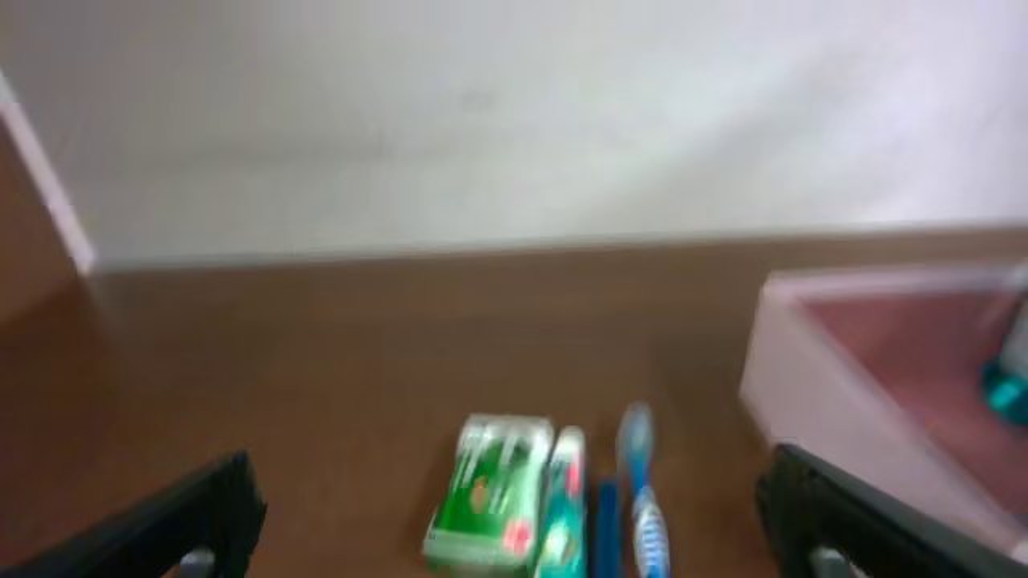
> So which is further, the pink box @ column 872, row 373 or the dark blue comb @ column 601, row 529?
The pink box.
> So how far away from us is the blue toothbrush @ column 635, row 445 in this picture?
322 millimeters.
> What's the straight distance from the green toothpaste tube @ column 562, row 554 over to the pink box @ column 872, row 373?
277 millimeters.
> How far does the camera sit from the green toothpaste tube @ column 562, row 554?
261 millimeters.
